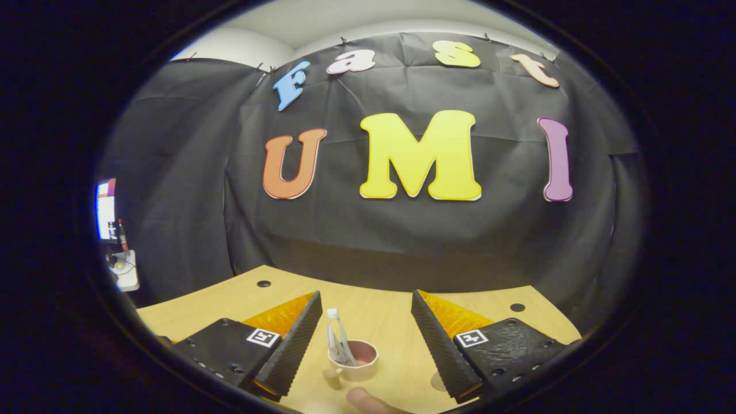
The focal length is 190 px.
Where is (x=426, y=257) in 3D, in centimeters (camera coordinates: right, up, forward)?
(17.1, -15.5, 52.3)

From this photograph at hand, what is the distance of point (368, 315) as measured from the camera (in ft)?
1.451

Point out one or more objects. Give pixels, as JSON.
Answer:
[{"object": "small stand", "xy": [127, 276]}, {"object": "cup", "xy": [353, 361]}]

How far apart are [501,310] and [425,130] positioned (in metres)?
0.681

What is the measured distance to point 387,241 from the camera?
1.812ft

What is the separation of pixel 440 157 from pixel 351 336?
1.938 ft

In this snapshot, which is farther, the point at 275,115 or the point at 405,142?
the point at 275,115

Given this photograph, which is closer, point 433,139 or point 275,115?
point 433,139

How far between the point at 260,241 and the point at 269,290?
10.88 inches

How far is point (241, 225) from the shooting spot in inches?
29.63

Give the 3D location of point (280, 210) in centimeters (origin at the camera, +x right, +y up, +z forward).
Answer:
(-35.5, 0.5, 67.9)

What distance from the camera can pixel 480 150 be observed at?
439 millimetres

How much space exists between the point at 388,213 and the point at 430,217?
0.126 metres

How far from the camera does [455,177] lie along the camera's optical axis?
478 mm

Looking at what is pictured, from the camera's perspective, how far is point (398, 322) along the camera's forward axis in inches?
16.04

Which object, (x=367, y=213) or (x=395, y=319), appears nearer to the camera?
(x=395, y=319)

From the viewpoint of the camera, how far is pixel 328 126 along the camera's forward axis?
2.046 ft

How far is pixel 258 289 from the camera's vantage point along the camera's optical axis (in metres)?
0.540
